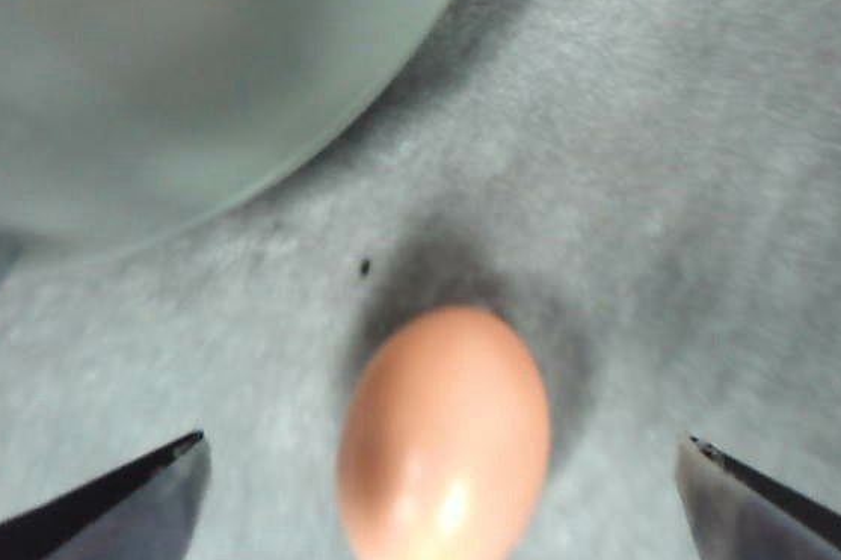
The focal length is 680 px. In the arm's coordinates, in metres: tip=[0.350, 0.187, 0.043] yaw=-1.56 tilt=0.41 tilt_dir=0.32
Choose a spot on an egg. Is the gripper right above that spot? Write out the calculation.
Egg: at (441, 452)
Spot straight below the gripper: (456, 450)
Gap right in the picture: about -0.002 m
Gap up in the picture: about 0.001 m
Picture right, in the arm's axes = (cos(yaw), sin(yaw)) = (cos(-1.56), sin(-1.56)) = (0.011, -1.000)
Picture up, in the arm's axes = (-sin(yaw), cos(yaw)) = (1.000, 0.011)
Move = gap right * picture right + gap up * picture up = -0.002 * (0.011, -1.000) + 0.001 * (1.000, 0.011) = (0.001, 0.002) m
New position = tip + move = (0.350, 0.187) + (0.001, 0.002) = (0.351, 0.189) m
Distance to move = sqrt(0.001^2 + 0.002^2) = 0.002 m
Lined up (within 0.02 m)? 0.002 < 0.02, so yes
